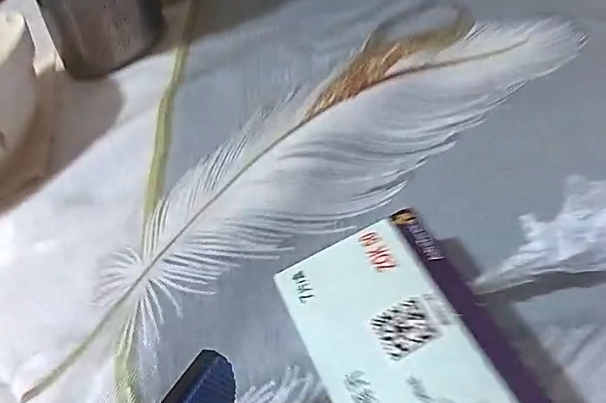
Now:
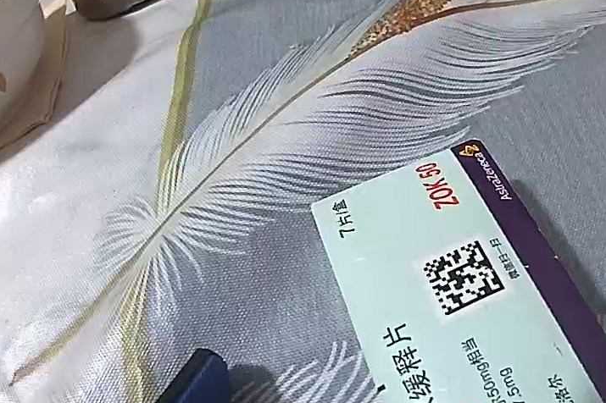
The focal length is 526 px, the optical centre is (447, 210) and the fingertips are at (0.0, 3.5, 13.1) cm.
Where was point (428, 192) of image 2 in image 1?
[371, 258]
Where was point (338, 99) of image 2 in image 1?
[293, 161]
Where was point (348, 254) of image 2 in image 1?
[309, 316]
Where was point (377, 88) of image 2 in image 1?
[327, 150]
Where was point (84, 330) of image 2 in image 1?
[82, 358]
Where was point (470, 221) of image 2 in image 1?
[407, 280]
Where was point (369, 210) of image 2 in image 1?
[323, 277]
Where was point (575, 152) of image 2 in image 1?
[500, 201]
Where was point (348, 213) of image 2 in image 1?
[306, 282]
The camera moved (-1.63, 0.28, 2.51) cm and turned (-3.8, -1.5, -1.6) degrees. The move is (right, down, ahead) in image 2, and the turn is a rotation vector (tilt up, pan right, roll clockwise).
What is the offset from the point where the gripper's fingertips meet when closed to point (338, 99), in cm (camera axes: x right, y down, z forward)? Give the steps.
Same point in image 1: (293, 161)
Lens distortion: too large to triangulate
Depth by eye ≈ 16.4 cm
Right of the camera ≈ -3.5 cm
Down from the camera ≈ -3.6 cm
Offset = (right, down, depth) - fingertips = (-3.5, -3.6, 16.4) - (0.0, 3.5, 13.1) = (-3.5, -7.1, 3.3) cm
Between the fingers? no
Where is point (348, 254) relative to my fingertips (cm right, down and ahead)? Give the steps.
Same point in image 1: (309, 316)
Lens distortion: too large to triangulate
Depth by eye ≈ 11.6 cm
Right of the camera = (x - centre x) * depth / focal length = (348 - 447) * 11.6 / 526 = -2.2 cm
Down from the camera = (y - centre y) * depth / focal length = (254 - 210) * 11.6 / 526 = 1.0 cm
Offset = (right, down, depth) - fingertips = (-2.2, 1.0, 11.6) - (0.0, 3.5, 13.1) = (-2.2, -2.5, -1.5) cm
Between the fingers? no
